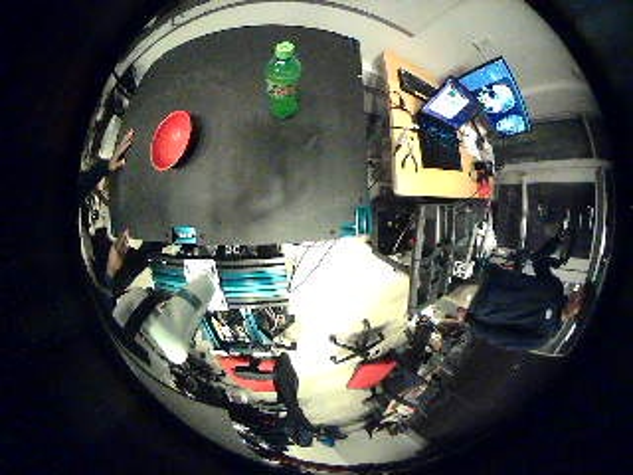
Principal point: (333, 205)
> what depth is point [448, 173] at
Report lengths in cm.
It's roughly 64.7 cm from the lens.
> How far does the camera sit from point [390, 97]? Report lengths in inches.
Depth: 20.8 in.
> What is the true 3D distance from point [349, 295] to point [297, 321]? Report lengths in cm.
53.5 cm or so.
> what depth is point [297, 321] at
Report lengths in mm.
1094 mm from the camera.
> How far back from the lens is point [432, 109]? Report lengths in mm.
535 mm from the camera.
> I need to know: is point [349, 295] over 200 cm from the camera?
no
